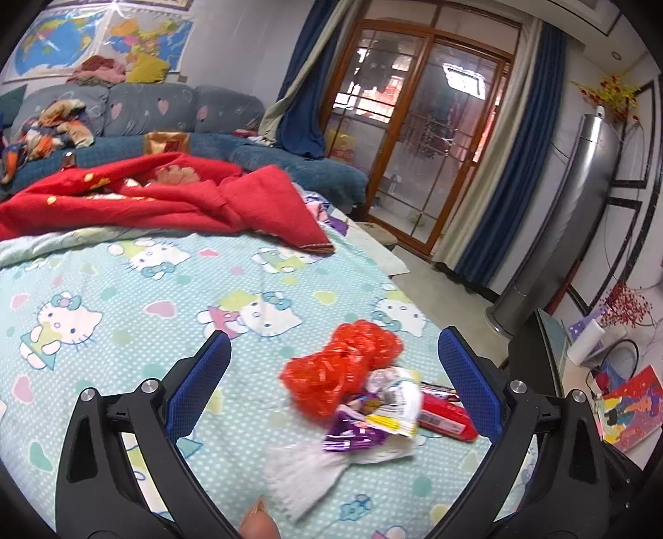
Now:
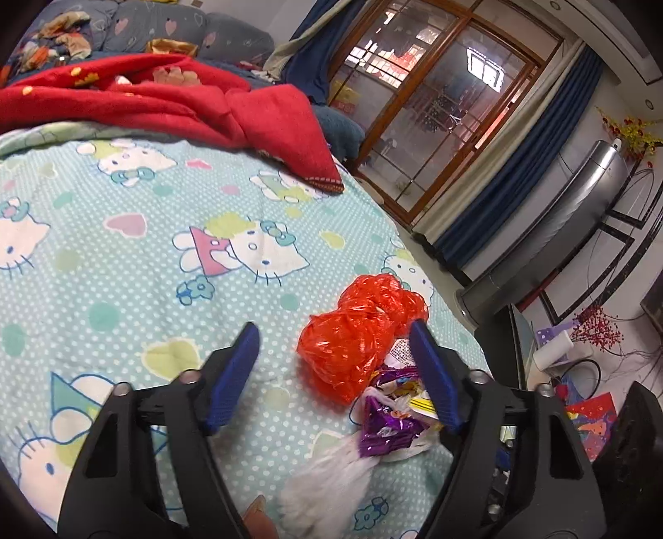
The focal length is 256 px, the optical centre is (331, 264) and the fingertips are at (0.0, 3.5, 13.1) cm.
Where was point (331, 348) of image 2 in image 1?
[304, 380]
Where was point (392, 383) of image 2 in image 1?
[357, 401]
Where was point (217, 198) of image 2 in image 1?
[226, 280]
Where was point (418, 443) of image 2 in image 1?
[390, 450]
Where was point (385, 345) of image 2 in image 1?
[356, 375]
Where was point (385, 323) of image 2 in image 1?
[355, 358]
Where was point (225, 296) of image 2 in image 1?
[238, 353]
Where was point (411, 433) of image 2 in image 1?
[371, 438]
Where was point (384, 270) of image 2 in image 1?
[374, 314]
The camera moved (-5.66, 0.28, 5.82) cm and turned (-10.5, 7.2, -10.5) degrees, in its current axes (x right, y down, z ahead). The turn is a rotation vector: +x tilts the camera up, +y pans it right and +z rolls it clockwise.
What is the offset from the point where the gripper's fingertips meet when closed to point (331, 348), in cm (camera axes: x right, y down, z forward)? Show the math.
In image 1: (304, 380)
Lens distortion: small
Corrected for the turn = (304, 380) rotated by (10.5, -7.2, 10.5) degrees = (258, 320)
Shift in x = 258 - 331 = -73 px
Pixels from centre = 258 - 331 = -73 px
Depth = (focal length * move right - pixels from centre * move ahead) / shift = (256 * (-5.66) - (-73) * 5.82) / (-73) = (-1448.96 - (-424.86)) / (-73) = -1024.1 / (-73) = 14.0 cm
Right of the camera: about 0.0 cm
Down from the camera: about 4.8 cm
Offset = (right, down, depth) - fingertips = (0.0, 4.8, 14.0) - (0.0, 3.5, 13.1) = (0.0, 1.3, 0.9) cm
Between the fingers? maybe
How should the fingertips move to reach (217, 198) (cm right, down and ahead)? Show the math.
In image 1: (226, 280)
Lens distortion: too large to triangulate
Estimated depth: about 23.2 cm
Right of the camera: about -11.3 cm
Down from the camera: about -6.5 cm
Offset = (right, down, depth) - fingertips = (-11.3, -6.5, 23.2) - (0.0, 3.5, 13.1) = (-11.3, -10.0, 10.1) cm
Between the fingers? no
